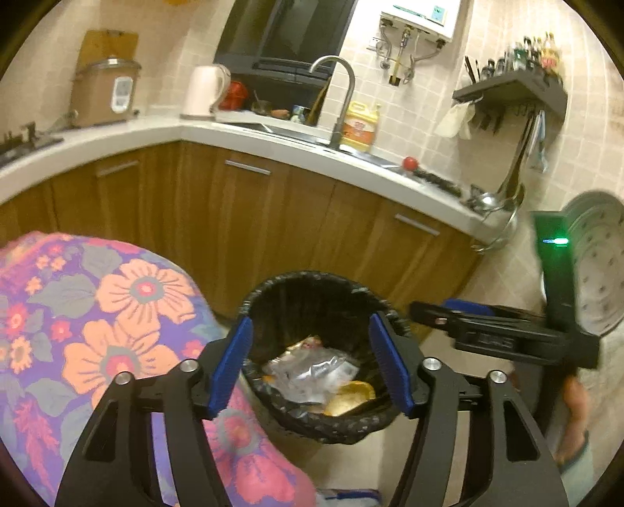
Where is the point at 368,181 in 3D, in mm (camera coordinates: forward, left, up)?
(578, -143, 194)

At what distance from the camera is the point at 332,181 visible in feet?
1.98

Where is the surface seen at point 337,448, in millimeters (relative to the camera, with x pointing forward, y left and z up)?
(659, -90, -685)

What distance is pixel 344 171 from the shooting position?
57.7cm

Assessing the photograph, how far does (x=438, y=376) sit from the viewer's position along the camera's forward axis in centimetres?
6.7

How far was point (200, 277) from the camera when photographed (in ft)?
2.89

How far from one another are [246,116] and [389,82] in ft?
2.38

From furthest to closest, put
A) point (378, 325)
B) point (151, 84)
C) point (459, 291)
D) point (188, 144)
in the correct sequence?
point (151, 84)
point (459, 291)
point (188, 144)
point (378, 325)

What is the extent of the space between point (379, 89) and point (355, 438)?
4.032 feet

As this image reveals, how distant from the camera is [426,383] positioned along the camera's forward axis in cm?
6.9

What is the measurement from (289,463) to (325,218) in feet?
1.95

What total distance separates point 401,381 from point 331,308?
360 mm

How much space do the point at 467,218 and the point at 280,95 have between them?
1.06 metres

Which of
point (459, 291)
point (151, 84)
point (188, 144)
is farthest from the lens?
point (151, 84)

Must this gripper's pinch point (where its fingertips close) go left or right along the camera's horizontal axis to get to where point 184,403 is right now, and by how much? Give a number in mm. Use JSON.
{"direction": "left", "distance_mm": 38}

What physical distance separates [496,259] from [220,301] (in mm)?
998

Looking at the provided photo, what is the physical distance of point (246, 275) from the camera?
82.3 cm

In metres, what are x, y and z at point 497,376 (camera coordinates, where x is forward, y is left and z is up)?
(0.060, -0.068, -0.044)

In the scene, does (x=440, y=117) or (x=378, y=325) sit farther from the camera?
(x=440, y=117)

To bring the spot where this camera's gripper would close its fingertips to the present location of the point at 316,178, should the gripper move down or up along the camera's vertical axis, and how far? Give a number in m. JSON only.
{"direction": "up", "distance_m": 0.245}

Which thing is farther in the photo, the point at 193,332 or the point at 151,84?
the point at 151,84

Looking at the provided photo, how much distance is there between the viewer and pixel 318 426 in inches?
7.65

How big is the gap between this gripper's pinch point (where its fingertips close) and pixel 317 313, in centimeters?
31.2

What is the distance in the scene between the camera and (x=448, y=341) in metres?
0.67

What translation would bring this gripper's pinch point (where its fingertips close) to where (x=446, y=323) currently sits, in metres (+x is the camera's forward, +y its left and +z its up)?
(0.026, -0.102, -0.015)

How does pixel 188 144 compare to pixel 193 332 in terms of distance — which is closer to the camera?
pixel 193 332

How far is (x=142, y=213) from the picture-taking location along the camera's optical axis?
1.949ft
